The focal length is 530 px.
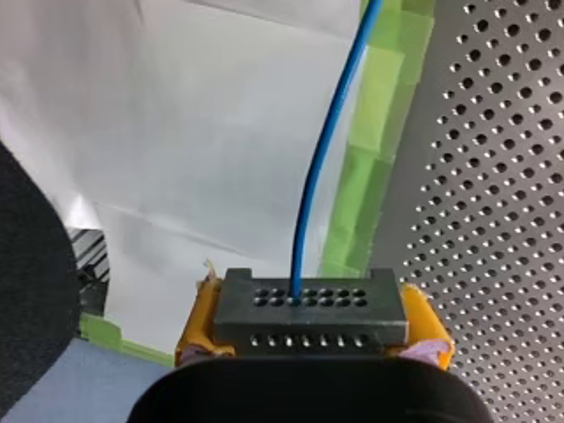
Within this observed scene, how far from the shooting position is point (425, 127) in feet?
1.33

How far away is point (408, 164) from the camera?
42.7 centimetres

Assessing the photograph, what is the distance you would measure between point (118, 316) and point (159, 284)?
9.8 centimetres

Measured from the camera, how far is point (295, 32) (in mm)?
403

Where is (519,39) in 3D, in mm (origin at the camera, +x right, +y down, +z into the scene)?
(158, -115, 354)

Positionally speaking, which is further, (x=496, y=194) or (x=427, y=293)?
(x=427, y=293)

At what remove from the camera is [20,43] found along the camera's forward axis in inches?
19.81

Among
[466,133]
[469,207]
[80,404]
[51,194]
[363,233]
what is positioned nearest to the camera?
[466,133]

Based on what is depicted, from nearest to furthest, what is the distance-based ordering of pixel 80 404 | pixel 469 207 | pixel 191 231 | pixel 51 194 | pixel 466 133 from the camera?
pixel 466 133
pixel 469 207
pixel 191 231
pixel 51 194
pixel 80 404

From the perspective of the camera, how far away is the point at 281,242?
1.704ft

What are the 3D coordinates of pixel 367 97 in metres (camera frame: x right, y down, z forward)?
(0.066, -0.088, 0.409)

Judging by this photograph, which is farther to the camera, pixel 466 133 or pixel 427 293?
pixel 427 293

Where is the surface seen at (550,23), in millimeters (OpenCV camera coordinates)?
(174, -122, 343)

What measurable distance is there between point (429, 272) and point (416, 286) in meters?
0.02

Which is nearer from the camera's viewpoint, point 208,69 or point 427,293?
point 208,69

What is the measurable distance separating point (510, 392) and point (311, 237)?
0.834 feet

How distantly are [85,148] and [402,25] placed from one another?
13.67 inches

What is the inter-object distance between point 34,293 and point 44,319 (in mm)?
49

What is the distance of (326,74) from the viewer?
41.2 centimetres

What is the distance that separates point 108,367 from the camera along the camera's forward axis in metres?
0.75

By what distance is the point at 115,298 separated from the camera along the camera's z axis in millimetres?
677

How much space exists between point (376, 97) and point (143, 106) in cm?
22.0

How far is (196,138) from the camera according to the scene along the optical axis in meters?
0.50
